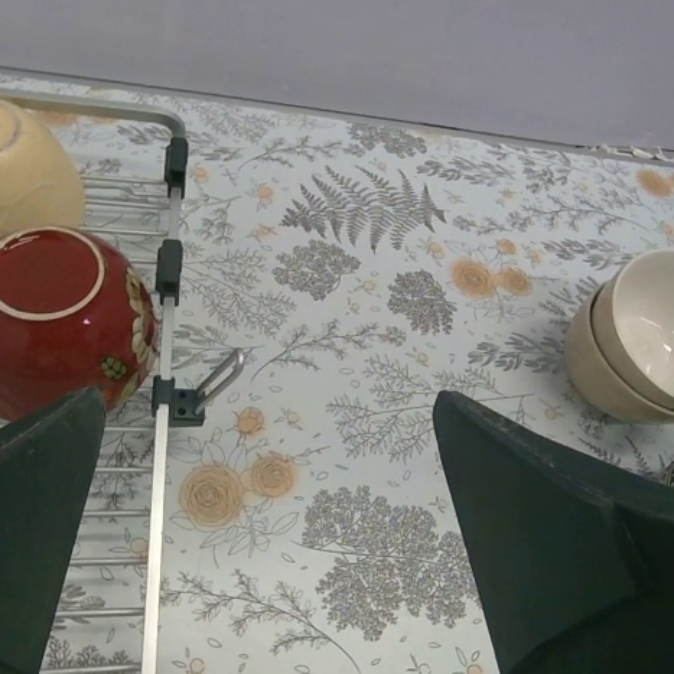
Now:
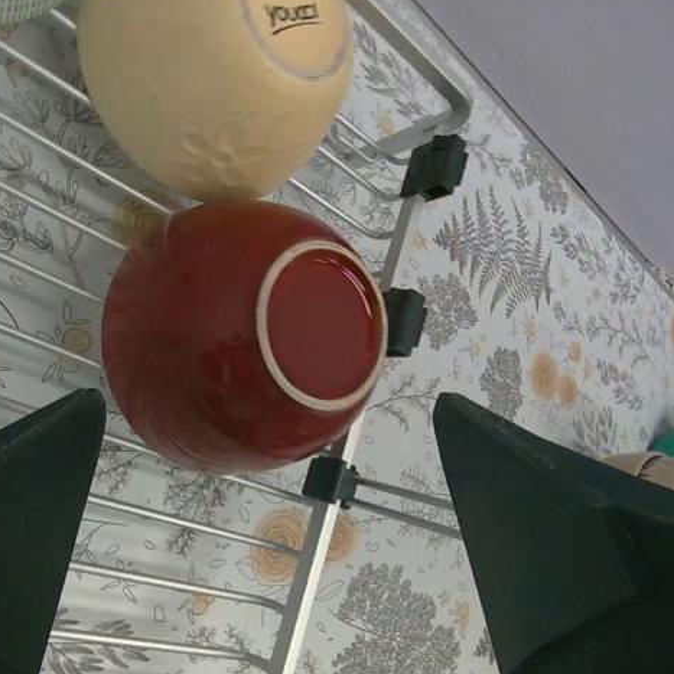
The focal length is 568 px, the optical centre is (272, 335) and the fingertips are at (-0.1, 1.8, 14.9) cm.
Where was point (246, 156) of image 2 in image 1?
out of view
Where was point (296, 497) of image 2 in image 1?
[212, 452]
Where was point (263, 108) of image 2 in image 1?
out of view
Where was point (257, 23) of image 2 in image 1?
out of view
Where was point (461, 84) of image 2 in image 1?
[166, 110]
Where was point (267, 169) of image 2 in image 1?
[24, 220]
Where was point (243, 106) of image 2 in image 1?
out of view
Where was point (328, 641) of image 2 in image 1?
[302, 570]
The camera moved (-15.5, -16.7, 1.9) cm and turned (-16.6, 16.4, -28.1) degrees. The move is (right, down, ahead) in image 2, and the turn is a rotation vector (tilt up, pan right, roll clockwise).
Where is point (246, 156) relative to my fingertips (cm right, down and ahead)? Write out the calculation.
Match in image 1: out of view, so can't triangulate
Depth by eye ≈ 21.5 cm
Right of the camera = (x - centre x) × depth / focal length = (246 - 272) × 21.5 / 568 = -1.0 cm
Down from the camera = (y - centre y) × depth / focal length = (156 - 335) × 21.5 / 568 = -6.8 cm
Offset = (right, down, depth) - fingertips = (-1.0, -6.8, 21.5) - (-0.1, 1.8, 14.9) = (-0.9, -8.6, 6.6) cm
Between the fingers? no
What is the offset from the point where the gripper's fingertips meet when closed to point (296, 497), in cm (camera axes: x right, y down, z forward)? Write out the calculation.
Match in image 1: (212, 452)
Lens distortion: small
With the camera's turn undone = (212, 452) rotated by (16.6, -16.4, 28.1) degrees = (33, 207)
Shift in y = 207 - 497 = -290 px
Pixels from centre = 207 - 335 = -128 px
Depth = (focal length × move down - pixels from centre × move ahead) / shift = (568 × (-16.7) - (-128) × 1.9) / (-290) = (-9485.6 - (-243.2)) / (-290) = -9242.4 / (-290) = 31.9 cm
Right of the camera = (x - centre x) × depth / focal length = (296 - 272) × 31.9 / 568 = 1.3 cm
Down from the camera = (y - centre y) × depth / focal length = (497 - 335) × 31.9 / 568 = 9.1 cm
Offset = (right, down, depth) - fingertips = (1.3, 9.1, 31.9) - (-0.1, 1.8, 14.9) = (1.4, 7.3, 17.0) cm
Between the fingers? no
